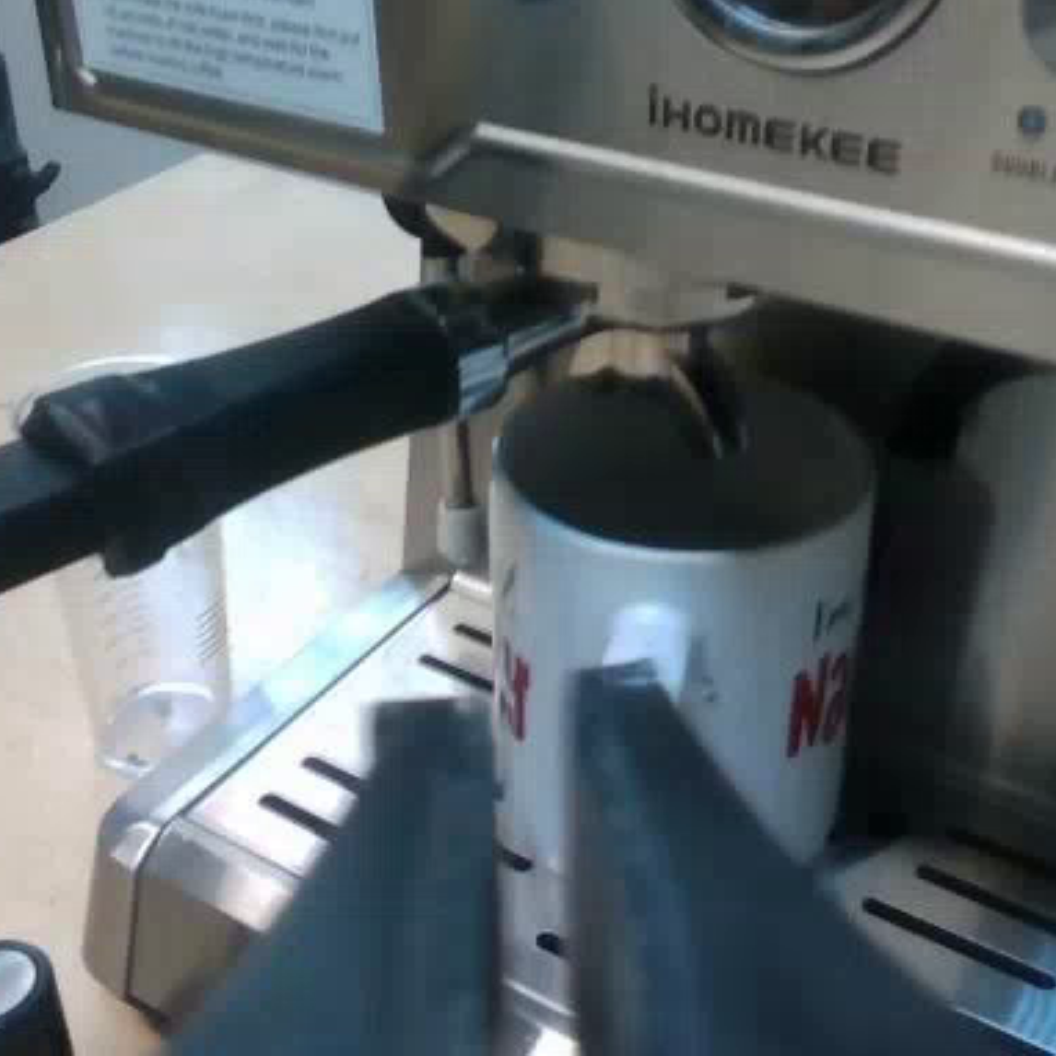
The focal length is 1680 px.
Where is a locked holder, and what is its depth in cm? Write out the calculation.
Location: (161, 463)
Edge pixels: (143, 372), (212, 520)
Apparent span = sqrt((212 - 143)^2 + (520 - 372)^2) = 163 px
Real span: about 2.7 cm
Depth = focal length * real span / apparent span = 1680 * 2.7 / 163 = 27.8 cm
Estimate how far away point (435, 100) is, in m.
0.270
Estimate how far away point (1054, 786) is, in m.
0.389
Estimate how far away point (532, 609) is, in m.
0.345
